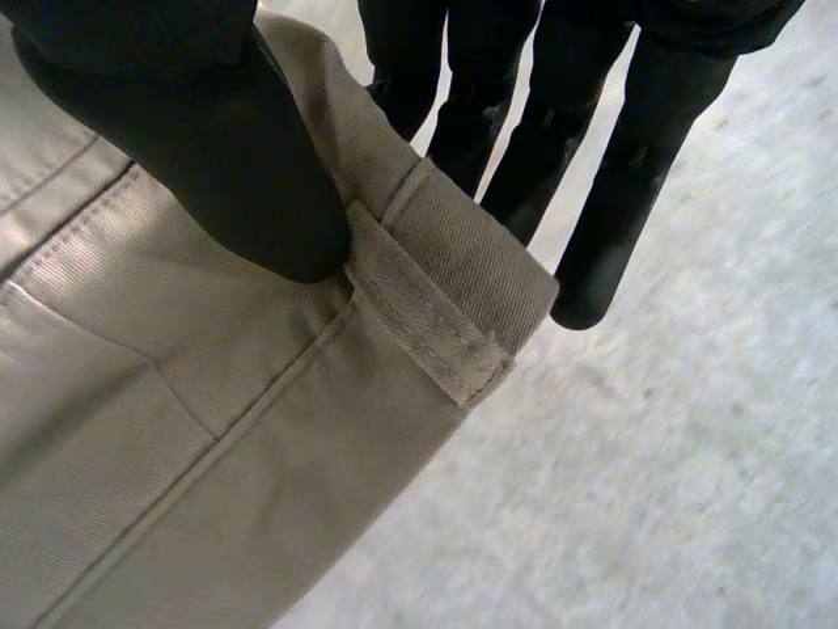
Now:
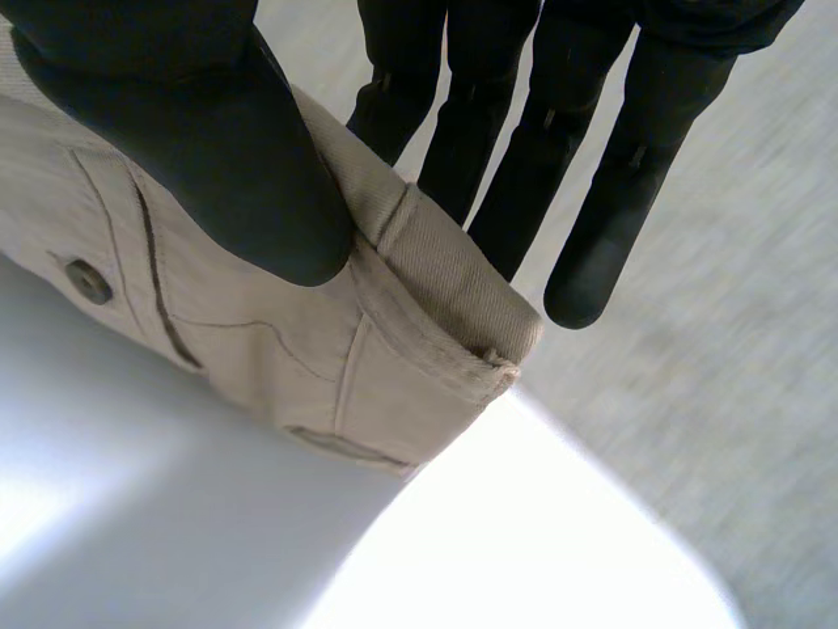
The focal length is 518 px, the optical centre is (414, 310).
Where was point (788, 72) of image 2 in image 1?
[517, 450]
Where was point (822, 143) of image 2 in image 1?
[545, 505]
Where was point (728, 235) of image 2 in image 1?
[486, 573]
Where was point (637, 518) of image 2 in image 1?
out of view
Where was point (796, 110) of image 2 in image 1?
[525, 478]
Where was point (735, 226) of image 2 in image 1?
[491, 565]
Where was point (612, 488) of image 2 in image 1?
out of view
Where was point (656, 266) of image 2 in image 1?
[433, 597]
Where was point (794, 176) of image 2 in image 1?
[529, 528]
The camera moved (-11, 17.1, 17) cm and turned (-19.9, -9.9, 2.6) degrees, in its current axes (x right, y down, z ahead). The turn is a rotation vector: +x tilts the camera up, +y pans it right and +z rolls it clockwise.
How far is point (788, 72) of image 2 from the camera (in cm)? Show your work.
In image 1: (517, 450)
Lens distortion: small
Corrected for the turn = (517, 450) rotated by (19.9, 9.9, -2.6) degrees = (613, 262)
Parallax in y = 262 - 72 = 190 px
Pixels from centre = 262 - 310 = -48 px
Depth = (focal length × move down - pixels from centre × move ahead) / parallax = (518 × 17.1 - (-48) × 17) / 190 = (8857.8 - (-816)) / 190 = 9673.8 / 190 = 50.9 cm
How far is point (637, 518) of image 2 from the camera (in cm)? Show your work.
In image 1: out of view, so can't triangulate
Depth by eye ≈ 57.7 cm
